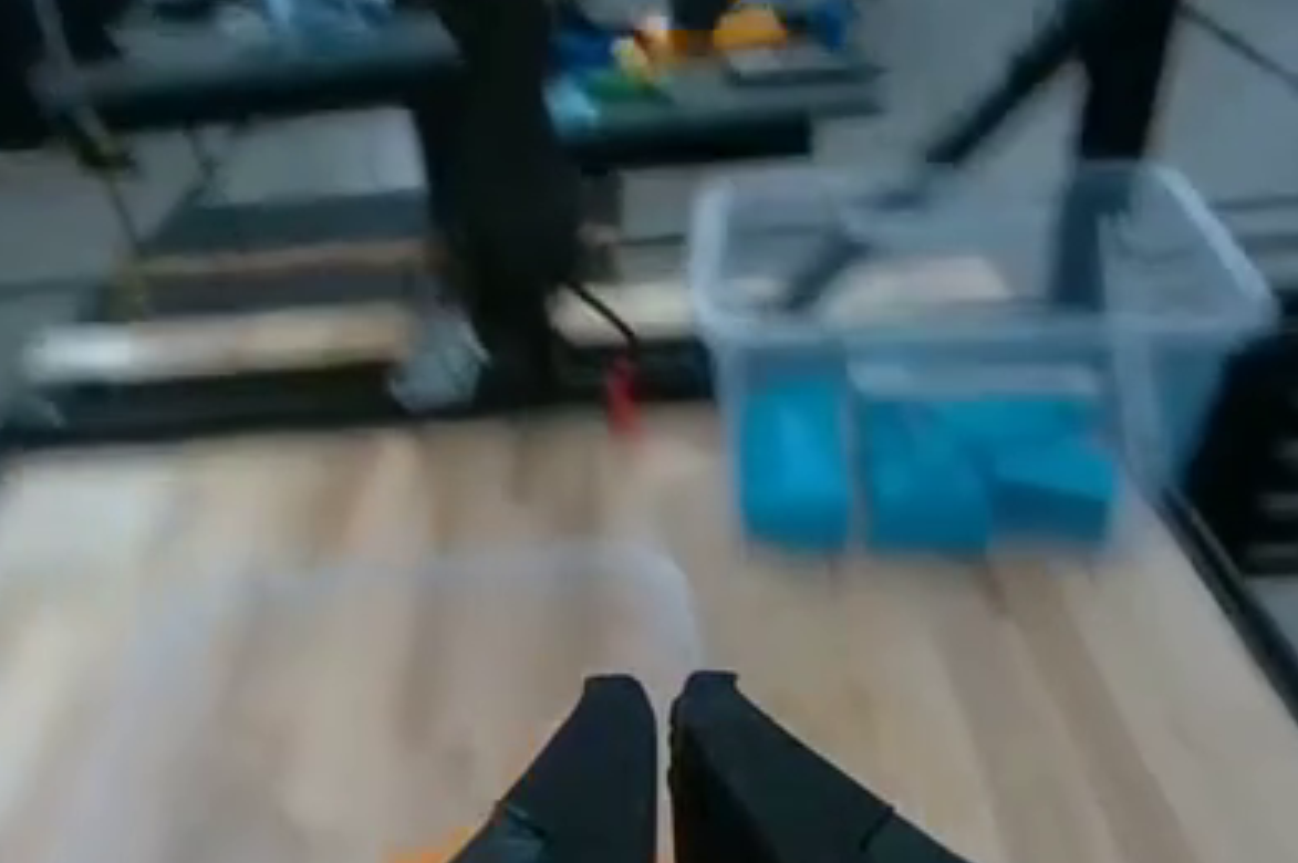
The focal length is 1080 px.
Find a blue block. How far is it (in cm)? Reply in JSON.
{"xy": [795, 416], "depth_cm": 55.5}
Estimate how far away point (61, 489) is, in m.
0.713
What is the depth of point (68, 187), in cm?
389.8
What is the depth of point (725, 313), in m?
0.543
